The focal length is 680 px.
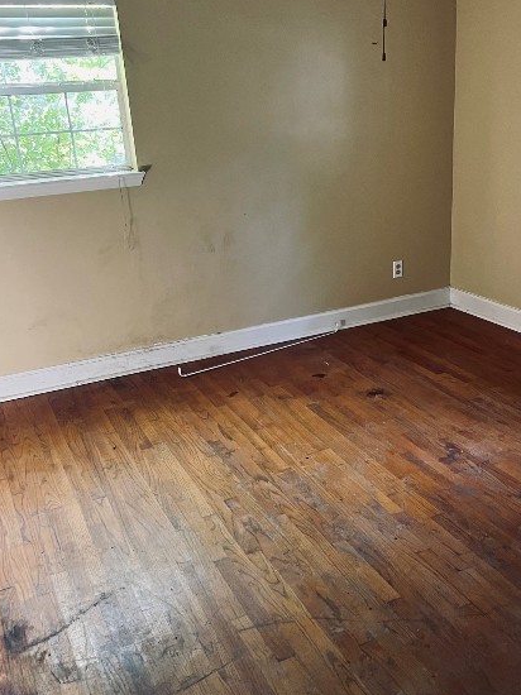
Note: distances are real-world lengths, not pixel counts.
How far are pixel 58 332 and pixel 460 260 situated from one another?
8.65ft

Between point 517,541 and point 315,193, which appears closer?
point 517,541

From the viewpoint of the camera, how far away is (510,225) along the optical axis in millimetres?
4068

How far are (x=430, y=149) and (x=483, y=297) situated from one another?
103cm

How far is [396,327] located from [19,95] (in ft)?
8.37

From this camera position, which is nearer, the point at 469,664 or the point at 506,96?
the point at 469,664

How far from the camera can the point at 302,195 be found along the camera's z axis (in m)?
4.03

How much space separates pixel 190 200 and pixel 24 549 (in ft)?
6.73

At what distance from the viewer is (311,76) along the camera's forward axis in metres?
3.85

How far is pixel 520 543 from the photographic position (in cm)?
230

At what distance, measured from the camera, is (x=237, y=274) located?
13.2 ft

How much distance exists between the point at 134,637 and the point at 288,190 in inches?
106

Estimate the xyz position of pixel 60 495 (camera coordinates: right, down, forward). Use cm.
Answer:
(-82, 61, 283)

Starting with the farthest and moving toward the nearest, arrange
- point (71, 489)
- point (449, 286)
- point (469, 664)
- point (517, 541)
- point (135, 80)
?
point (449, 286), point (135, 80), point (71, 489), point (517, 541), point (469, 664)

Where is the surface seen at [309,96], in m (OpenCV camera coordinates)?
(0.28, -1.45, 3.88)

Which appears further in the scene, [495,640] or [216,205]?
[216,205]

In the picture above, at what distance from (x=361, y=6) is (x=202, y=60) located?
40.1 inches

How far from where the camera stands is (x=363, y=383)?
3.62 m

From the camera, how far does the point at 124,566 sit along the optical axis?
7.81 feet

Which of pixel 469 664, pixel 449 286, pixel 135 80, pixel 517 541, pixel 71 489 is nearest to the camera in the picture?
pixel 469 664

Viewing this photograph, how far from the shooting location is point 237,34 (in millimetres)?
3621

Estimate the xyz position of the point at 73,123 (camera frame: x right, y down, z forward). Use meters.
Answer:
(-0.94, -1.14, 3.48)

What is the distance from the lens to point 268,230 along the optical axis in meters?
4.01
